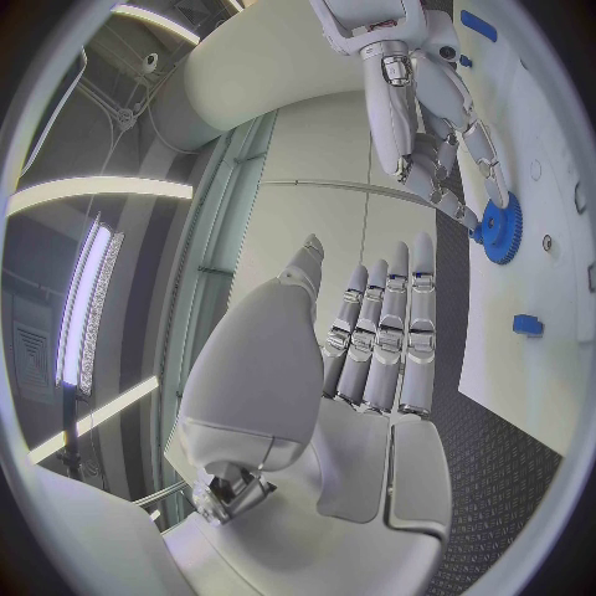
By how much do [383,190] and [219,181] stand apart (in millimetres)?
1737

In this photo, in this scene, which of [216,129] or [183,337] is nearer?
[216,129]

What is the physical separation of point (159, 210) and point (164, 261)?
20.24 inches

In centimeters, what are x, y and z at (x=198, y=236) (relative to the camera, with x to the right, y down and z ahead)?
(-109.1, -55.7, 156.1)

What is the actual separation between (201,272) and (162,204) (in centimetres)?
82.3

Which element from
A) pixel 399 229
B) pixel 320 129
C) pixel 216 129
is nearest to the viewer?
pixel 399 229

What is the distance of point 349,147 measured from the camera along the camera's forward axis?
0.89 m

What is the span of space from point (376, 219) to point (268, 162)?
0.86m

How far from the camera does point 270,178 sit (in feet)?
3.56

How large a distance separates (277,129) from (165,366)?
2092mm

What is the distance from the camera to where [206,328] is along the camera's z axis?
5.422ft

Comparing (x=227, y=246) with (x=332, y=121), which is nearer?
(x=332, y=121)

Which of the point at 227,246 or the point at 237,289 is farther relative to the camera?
the point at 227,246

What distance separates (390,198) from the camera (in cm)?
80.5

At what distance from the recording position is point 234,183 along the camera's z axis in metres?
1.75

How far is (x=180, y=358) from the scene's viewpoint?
5.129 ft

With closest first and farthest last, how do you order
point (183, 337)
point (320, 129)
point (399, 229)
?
point (399, 229) → point (320, 129) → point (183, 337)

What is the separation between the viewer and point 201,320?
67.88 inches

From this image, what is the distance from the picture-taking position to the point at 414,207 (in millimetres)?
758

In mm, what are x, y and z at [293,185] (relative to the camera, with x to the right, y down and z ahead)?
(-43, -613, 1014)

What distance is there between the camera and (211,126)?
1164 mm

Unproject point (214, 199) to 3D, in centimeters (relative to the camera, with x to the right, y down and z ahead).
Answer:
(-97.7, -93.1, 163.9)

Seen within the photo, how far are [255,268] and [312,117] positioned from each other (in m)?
1.05
